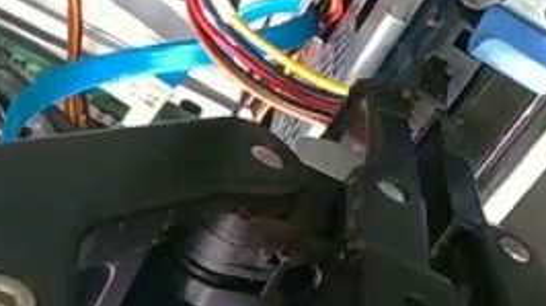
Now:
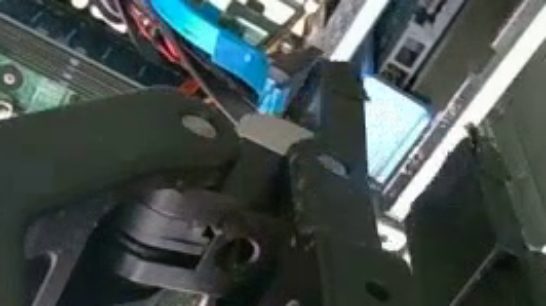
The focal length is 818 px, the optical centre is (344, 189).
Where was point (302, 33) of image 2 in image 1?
hidden
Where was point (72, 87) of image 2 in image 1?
out of view
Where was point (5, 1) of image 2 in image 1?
out of view
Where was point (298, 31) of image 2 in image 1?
hidden
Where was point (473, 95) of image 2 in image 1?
hidden
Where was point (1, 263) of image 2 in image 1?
on the gripper
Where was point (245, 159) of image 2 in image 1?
on the gripper
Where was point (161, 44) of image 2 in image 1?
hidden
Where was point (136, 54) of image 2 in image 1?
hidden
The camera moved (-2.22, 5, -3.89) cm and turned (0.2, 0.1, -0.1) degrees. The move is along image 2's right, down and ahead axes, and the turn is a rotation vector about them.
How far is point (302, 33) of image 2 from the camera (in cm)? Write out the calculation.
In image 1: hidden, so can't triangulate
Estimated depth ~ 30.4 cm
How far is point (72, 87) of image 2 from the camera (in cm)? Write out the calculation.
In image 1: out of view, so can't triangulate
Estimated depth ~ 36.7 cm
